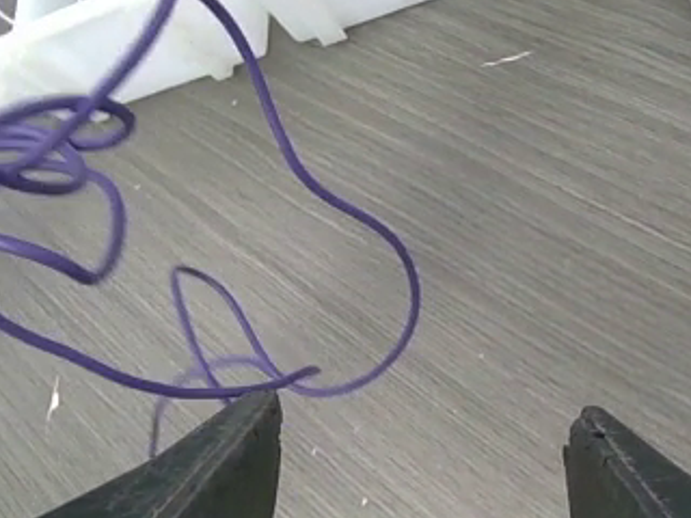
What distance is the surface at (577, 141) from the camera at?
14.4 inches.

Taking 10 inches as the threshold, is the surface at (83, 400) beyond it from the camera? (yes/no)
Yes.

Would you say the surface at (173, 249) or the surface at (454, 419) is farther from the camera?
The surface at (173, 249).

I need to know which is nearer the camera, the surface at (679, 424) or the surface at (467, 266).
The surface at (679, 424).

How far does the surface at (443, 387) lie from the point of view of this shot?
13.8 inches.

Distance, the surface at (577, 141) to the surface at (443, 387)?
4.8 inches.

